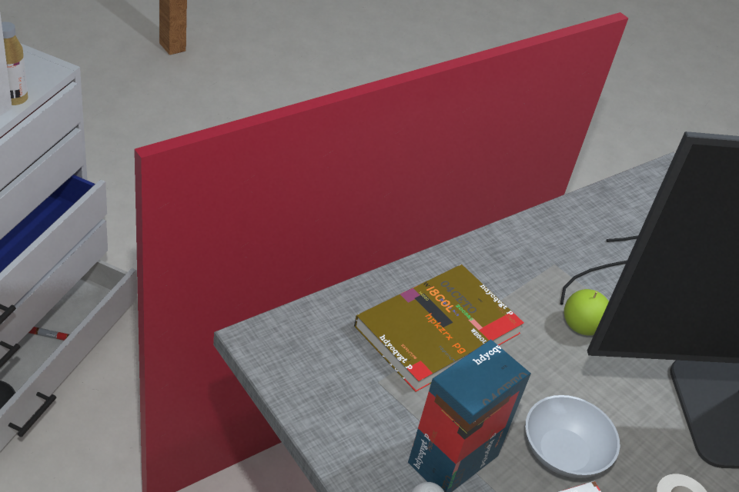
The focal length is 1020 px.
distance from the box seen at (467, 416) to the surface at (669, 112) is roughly 7 feet
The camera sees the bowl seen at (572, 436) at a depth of 4 feet.
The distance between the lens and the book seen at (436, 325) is 4 feet.
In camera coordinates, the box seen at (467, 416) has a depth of 3 feet.
